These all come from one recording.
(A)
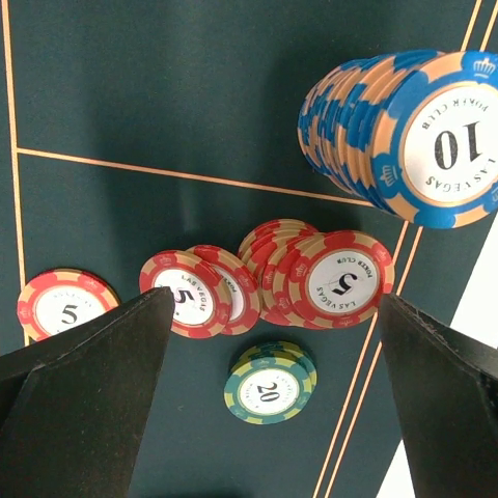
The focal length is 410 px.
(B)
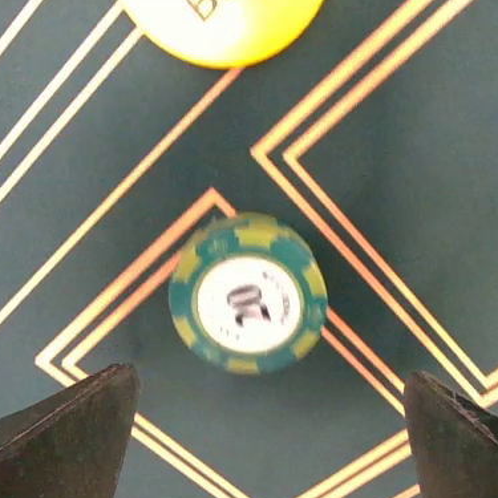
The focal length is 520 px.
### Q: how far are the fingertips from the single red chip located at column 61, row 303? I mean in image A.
I'd put it at 8.8 cm.

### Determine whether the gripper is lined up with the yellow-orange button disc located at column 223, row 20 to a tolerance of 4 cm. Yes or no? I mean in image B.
no

